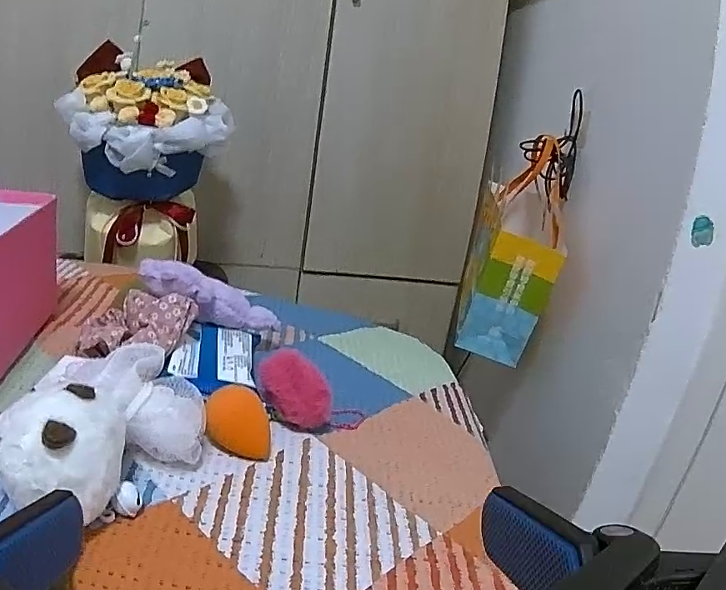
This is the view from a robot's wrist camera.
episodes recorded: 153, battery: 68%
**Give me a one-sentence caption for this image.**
A gripper camera view of a bed or table with a patchwork cover, holding a white plush toy and assorted small soft items, with cabinets behind and a colourful bag hanging on the wall.

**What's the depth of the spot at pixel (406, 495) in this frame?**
39.0 centimetres

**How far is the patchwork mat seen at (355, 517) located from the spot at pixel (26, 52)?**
106.5 centimetres

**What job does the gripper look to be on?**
It looks like picking up or tidying the small items on the patchwork cover, though nothing is in the gripper yet.

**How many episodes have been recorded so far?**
153 episodes have been recorded.

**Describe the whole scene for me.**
A patchwork-covered surface holds a white plush toy, an orange teardrop-shaped item, a fuzzy pink item, a blue and white packet, a floral fabric piece and a purple fuzzy item, with part of a pink box at the left. Behind it are pale cabinet doors and a bouquet of yellow flowers in blue and white wrapping. A yellow, green and blue bag hangs on the wall at right, and two dark gripper fingers with blue pads show at the bottom corners.

